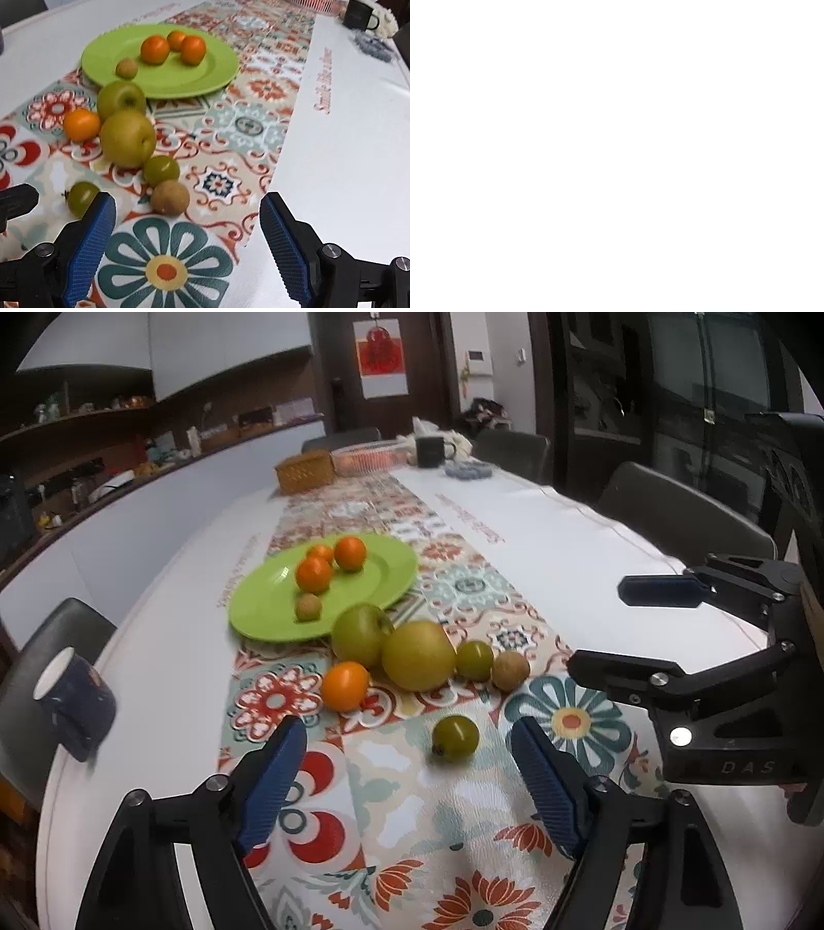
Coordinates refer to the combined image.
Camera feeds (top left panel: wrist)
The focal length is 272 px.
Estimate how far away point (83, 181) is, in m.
0.193
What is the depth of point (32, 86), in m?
0.326
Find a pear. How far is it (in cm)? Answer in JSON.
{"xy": [127, 139], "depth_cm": 21.3}
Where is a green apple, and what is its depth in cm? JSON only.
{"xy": [121, 98], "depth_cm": 25.1}
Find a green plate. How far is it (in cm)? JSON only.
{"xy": [219, 71], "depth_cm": 36.0}
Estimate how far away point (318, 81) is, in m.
0.407
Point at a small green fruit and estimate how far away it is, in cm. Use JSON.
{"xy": [162, 170], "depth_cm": 21.6}
